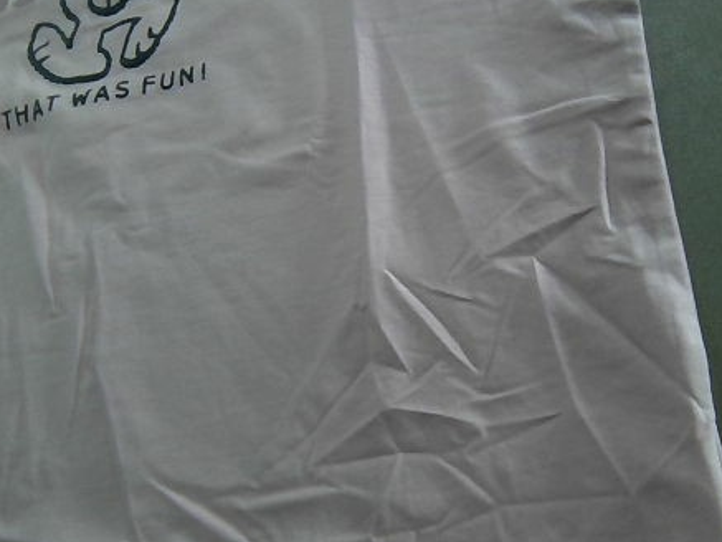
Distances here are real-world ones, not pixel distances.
Q: distance between the point at column 319, row 124 and the point at column 455, row 55? Answer: 62 millimetres
Tell me which of the point at column 620, row 58 and the point at column 622, row 354 is more distant from the lens. Answer: The point at column 620, row 58
How far away from the viewer does the point at column 319, row 124 sit? Answer: 320 millimetres
